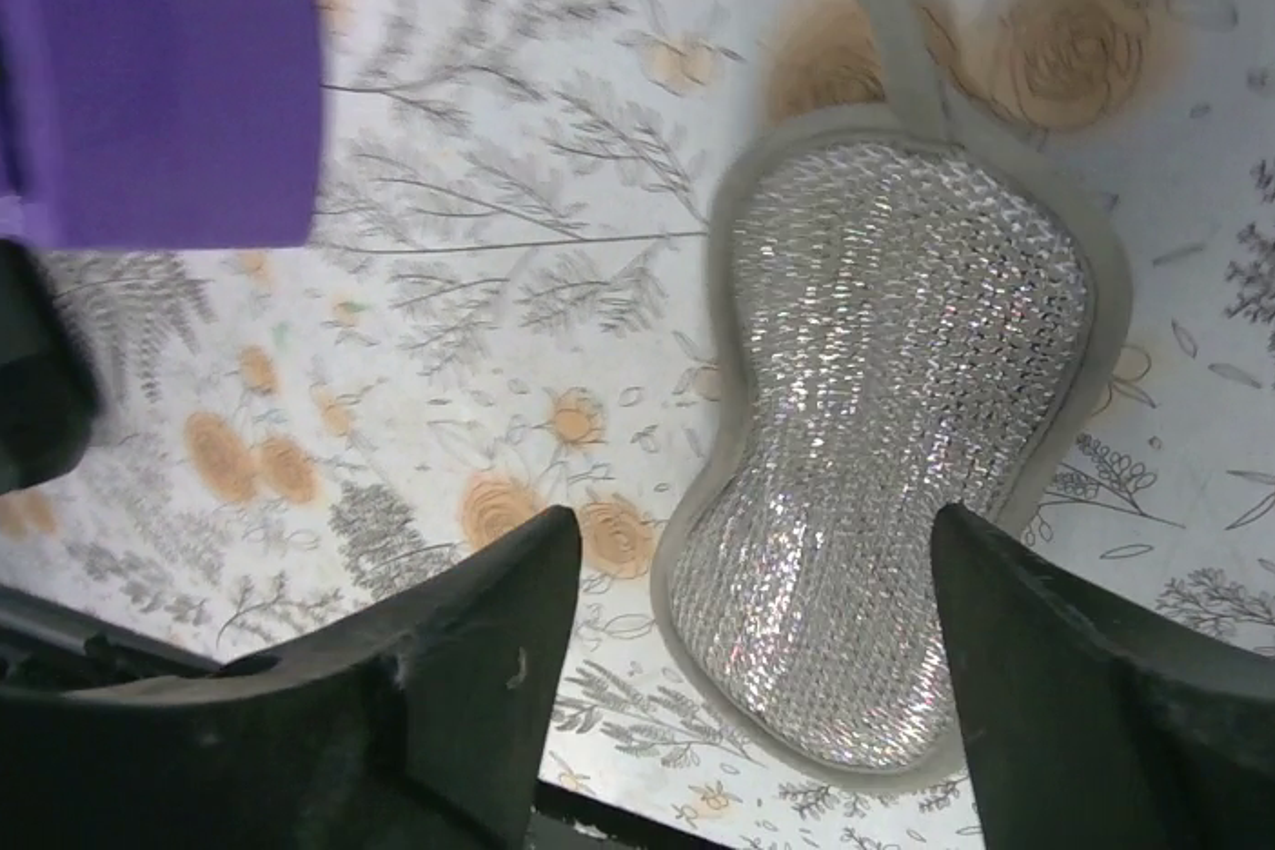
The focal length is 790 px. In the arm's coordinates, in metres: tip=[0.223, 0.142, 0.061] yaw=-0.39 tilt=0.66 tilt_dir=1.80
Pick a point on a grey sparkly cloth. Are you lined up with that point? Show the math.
Grey sparkly cloth: at (912, 300)
Spot straight below the gripper: (835, 439)
Offset right in the image ≈ 0.017 m
Offset up in the image ≈ 0.035 m
Image right, in the arm's axes = (cos(yaw), sin(yaw)) = (cos(-0.39), sin(-0.39)) = (0.925, -0.380)
Image up, in the arm's axes = (-sin(yaw), cos(yaw)) = (0.380, 0.925)
Move = offset right × image right + offset up × image up = 0.017 × (0.925, -0.380) + 0.035 × (0.380, 0.925) = (0.029, 0.026) m
New position = tip + move = (0.223, 0.142) + (0.029, 0.026) = (0.252, 0.168) m
Length of the move = √(0.029² + 0.026²) = 0.039 m
Lined up (within 0.02 m)? 0.039 ≥ 0.02, so no
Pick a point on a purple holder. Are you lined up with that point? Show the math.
Purple holder: at (153, 91)
Spot straight below the gripper: (835, 439)
Offset right in the image ≈ -0.160 m
Offset up in the image ≈ 0.081 m
Image right, in the arm's axes = (cos(yaw), sin(yaw)) = (cos(-0.39), sin(-0.39)) = (0.925, -0.380)
Image up, in the arm's axes = (-sin(yaw), cos(yaw)) = (0.380, 0.925)
Move = offset right × image right + offset up × image up = -0.160 × (0.925, -0.380) + 0.081 × (0.380, 0.925) = (-0.117, 0.136) m
New position = tip + move = (0.223, 0.142) + (-0.117, 0.136) = (0.106, 0.278) m
Length of the move = √((-0.117)² + 0.136²) = 0.179 m
Lined up (within 0.02 m)? 0.179 ≥ 0.02, so no
